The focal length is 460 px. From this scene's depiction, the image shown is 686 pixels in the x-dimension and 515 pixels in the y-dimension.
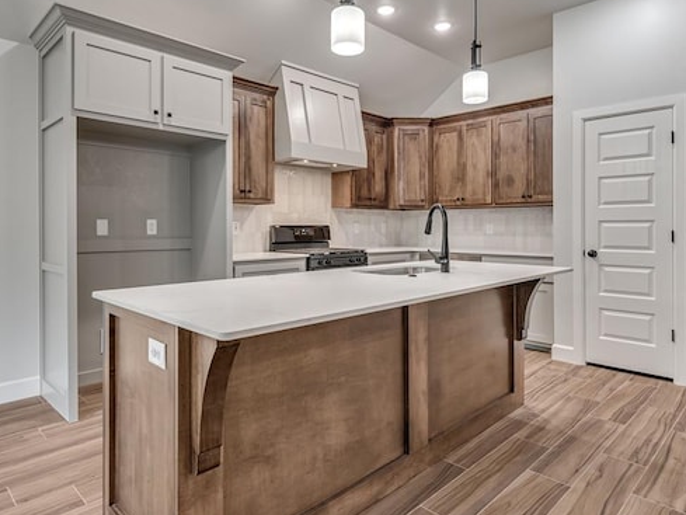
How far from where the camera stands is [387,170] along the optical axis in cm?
538

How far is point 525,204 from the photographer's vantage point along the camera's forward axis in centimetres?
456

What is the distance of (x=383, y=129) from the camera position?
5.40 metres

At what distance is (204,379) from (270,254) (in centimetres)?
287

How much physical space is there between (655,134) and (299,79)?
3033 millimetres

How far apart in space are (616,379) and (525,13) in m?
3.10

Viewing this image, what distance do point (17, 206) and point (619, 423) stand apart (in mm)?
4059

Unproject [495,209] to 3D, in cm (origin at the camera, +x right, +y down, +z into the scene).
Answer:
(172, -54, 509)

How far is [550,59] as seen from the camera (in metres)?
4.53

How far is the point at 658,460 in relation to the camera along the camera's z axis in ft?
7.39

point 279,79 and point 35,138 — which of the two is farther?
point 279,79

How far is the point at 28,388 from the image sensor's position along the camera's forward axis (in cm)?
333

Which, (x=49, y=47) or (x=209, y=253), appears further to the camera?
(x=209, y=253)

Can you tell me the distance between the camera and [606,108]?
3.49 m

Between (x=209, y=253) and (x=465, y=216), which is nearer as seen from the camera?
(x=209, y=253)

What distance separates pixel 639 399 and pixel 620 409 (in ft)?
0.88

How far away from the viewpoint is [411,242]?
599cm

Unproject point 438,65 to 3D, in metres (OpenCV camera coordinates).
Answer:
(1.07, -2.14, 5.04)

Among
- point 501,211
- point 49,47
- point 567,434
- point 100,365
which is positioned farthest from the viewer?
point 501,211

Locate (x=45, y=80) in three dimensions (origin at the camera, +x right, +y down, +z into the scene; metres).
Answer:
(-1.97, -1.18, 3.18)

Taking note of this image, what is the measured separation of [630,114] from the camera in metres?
3.39

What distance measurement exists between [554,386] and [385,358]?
1.93 metres

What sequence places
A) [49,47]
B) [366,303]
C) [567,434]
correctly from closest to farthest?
1. [366,303]
2. [567,434]
3. [49,47]
